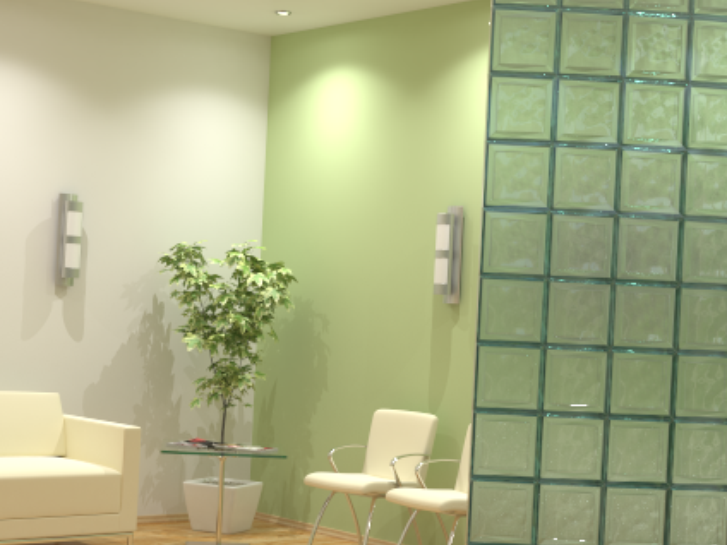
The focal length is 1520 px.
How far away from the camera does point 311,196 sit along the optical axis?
10.2 m

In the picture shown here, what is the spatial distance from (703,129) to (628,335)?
0.65 metres

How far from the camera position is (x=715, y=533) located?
4.58 meters

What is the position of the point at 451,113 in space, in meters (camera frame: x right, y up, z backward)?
(0.53, 0.95, -9.20)

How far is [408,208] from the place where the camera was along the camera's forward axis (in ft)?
31.0

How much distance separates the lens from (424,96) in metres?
9.39

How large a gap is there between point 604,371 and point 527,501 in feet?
1.47

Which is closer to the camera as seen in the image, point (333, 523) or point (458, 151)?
point (458, 151)

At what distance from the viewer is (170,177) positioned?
10063mm

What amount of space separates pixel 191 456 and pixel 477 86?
3.19 metres

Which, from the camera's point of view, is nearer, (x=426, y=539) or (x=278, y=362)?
(x=426, y=539)

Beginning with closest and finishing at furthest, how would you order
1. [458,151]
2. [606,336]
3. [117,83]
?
[606,336]
[458,151]
[117,83]

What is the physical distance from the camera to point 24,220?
9.35 metres

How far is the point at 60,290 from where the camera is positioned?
9.53 m

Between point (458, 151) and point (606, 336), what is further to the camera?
point (458, 151)

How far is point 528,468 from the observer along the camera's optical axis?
451 centimetres

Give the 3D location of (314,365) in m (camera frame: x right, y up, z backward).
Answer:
(-0.33, -0.62, -10.06)

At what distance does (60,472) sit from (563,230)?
463 cm

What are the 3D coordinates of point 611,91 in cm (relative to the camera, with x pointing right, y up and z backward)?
(73, 53, -456)

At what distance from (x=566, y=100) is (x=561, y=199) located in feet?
0.97

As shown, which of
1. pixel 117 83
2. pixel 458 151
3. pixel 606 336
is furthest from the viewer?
pixel 117 83

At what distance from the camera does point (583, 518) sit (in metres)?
4.53

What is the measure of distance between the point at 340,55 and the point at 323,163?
716 mm
